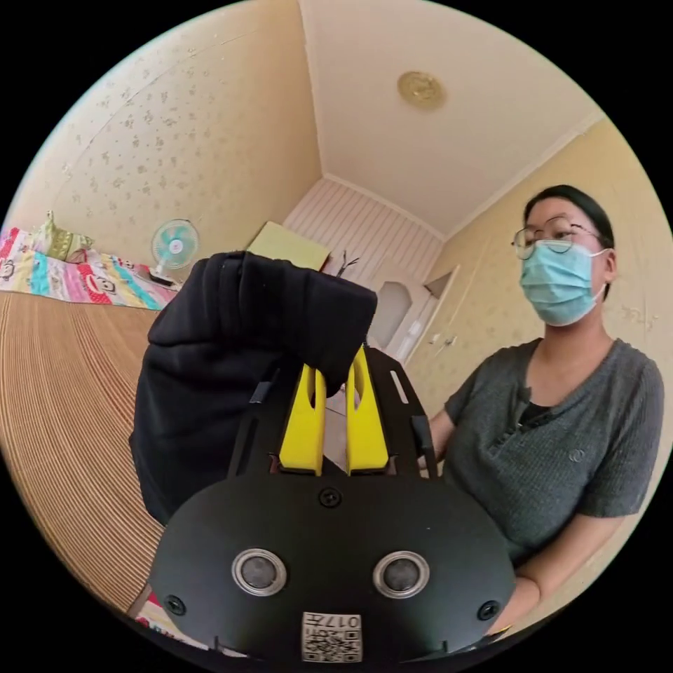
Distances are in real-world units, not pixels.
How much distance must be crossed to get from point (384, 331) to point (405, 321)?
0.345 metres

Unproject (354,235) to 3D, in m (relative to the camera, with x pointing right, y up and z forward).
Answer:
(0.221, 1.608, 2.667)

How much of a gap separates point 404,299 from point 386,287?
0.305 meters

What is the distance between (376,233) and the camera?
268.5 cm

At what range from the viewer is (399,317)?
2.701 metres

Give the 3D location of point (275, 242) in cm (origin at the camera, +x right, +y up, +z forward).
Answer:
(-84.9, 135.3, 234.9)

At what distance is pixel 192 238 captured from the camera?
119.3 cm

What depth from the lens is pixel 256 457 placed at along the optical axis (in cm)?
6.1

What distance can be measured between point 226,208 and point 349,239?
5.595 feet

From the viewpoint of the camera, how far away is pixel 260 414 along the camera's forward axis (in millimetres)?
76

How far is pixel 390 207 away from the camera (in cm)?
270.6

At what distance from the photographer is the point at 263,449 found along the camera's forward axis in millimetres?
65

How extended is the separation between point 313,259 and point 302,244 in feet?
0.866

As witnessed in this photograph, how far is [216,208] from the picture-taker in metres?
1.508

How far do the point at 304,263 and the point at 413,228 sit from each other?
72.80 inches

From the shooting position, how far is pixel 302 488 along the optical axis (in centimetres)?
4.7

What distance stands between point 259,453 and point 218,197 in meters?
2.357

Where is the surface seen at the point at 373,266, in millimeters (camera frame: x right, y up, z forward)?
(480, 1108, 2658)
